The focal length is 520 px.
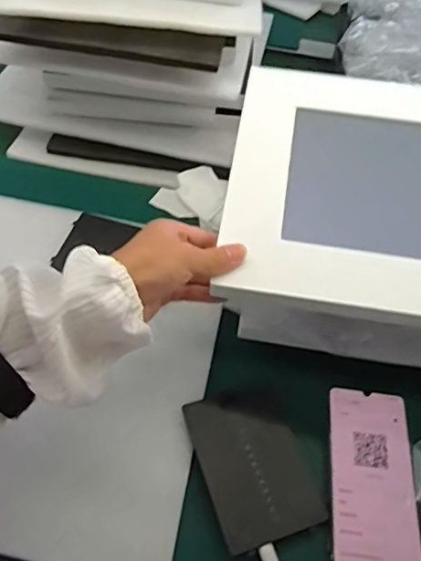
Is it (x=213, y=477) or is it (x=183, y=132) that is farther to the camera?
(x=183, y=132)

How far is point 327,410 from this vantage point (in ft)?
1.513

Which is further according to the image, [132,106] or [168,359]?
[132,106]

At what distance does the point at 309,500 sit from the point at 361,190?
314 mm

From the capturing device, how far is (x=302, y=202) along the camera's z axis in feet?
1.905

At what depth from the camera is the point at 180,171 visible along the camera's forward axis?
2.060 ft

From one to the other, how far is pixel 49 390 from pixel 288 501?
21.3 centimetres

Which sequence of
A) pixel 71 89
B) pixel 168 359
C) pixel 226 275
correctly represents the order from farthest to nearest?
pixel 71 89
pixel 168 359
pixel 226 275

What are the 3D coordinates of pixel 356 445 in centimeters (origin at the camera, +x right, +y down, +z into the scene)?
(12.2, 13.8, 44.2)

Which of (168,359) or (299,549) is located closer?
(299,549)

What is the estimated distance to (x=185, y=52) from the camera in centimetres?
52.1

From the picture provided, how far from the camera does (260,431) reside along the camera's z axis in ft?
1.460

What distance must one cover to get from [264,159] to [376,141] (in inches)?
5.88

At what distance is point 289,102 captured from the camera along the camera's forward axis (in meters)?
0.485

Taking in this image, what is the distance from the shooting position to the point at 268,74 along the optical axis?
500mm

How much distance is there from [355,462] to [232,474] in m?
0.104

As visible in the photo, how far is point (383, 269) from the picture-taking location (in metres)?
0.401

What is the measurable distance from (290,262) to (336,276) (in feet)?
0.120

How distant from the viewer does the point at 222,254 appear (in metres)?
0.394

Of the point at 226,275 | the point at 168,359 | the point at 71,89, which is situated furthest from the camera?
the point at 71,89

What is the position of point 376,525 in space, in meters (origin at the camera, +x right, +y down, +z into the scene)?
(0.128, 0.189, 0.409)

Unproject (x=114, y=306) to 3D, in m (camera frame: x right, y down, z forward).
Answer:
(-0.059, 0.016, 0.318)

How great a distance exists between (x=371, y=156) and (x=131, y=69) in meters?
0.286
